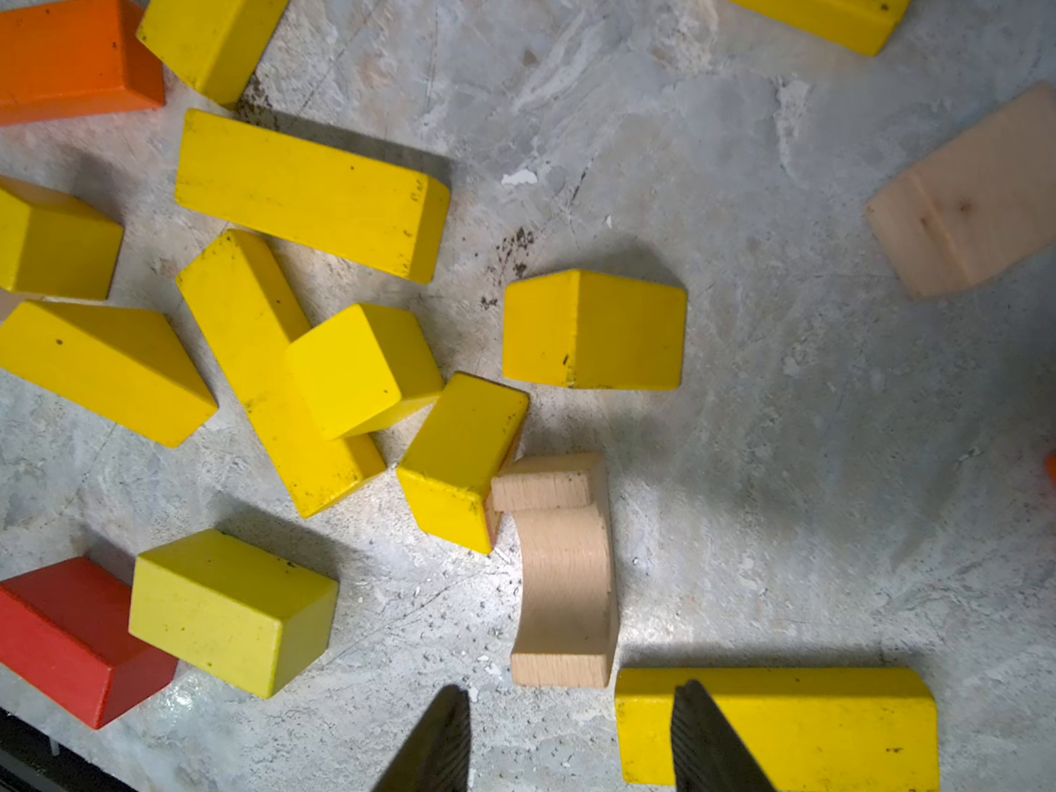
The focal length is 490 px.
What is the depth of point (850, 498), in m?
0.15
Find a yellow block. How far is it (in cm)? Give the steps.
Pixel: (316, 195)
Opposite edges: (180, 152), (441, 235)
Size in pixels = √((441 − 180)² + (235 − 152)²) = 274 px
Actual size ≈ 9.0 cm
Distance = focal length × actual size / size in pixels = 490 × 9.0 / 274 = 16.1 cm
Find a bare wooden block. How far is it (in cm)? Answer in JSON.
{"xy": [1006, 189], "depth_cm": 10.9}
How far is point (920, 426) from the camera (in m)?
0.14
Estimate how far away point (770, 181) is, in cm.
14.3
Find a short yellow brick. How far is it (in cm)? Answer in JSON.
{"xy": [107, 356], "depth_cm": 16.5}
